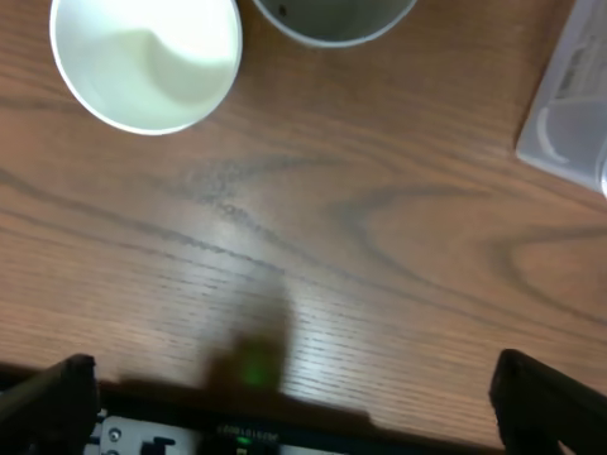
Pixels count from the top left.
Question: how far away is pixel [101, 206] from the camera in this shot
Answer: Close to 26.7 cm.

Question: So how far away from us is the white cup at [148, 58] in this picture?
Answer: Roughly 23.3 cm.

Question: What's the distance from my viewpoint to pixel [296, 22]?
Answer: 24.1 cm or so.

